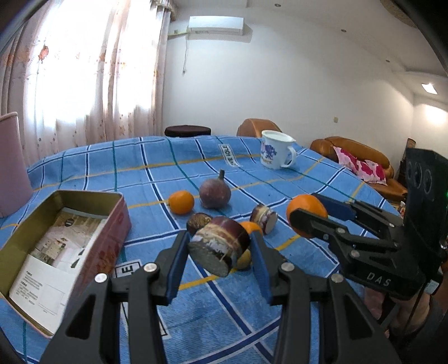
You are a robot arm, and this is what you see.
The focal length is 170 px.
> How far is the cut sugarcane segment at (218,246) from where the picture was taken? Use a full sentence.
The distance from the camera to the cut sugarcane segment at (218,246) is 0.10 m.
> Give me the depth of the spot at pixel (354,142). Use a full sentence.
From the look of it, the spot at pixel (354,142) is 2.03 m from the camera.
> How far is the cut sugarcane segment at (218,246) from the spot at pixel (328,79)? Use a full sentence.
A straight line from the cut sugarcane segment at (218,246) to the spot at pixel (328,79) would be 3.18 m long.
> Please tell me the depth of the spot at pixel (89,106) as seen from the camera. Use a full sentence.
The camera sees the spot at pixel (89,106) at a depth of 0.93 m.
> Okay, the spot at pixel (320,105) versus the spot at pixel (187,168): which one's closer to the camera? Use a full sentence.
Looking at the spot at pixel (320,105) and the spot at pixel (187,168), the camera sits closer to the spot at pixel (187,168).
> The spot at pixel (355,214) and the spot at pixel (328,79): which is further from the camera? Use a full sentence.
Comparing how far the spot at pixel (355,214) and the spot at pixel (328,79) are from the camera, the farther is the spot at pixel (328,79).
> How far apart, point to point, are the spot at pixel (89,106) and the spot at pixel (355,214)? Use a full sentence.
The straight-line distance between the spot at pixel (89,106) and the spot at pixel (355,214) is 1.56 m.
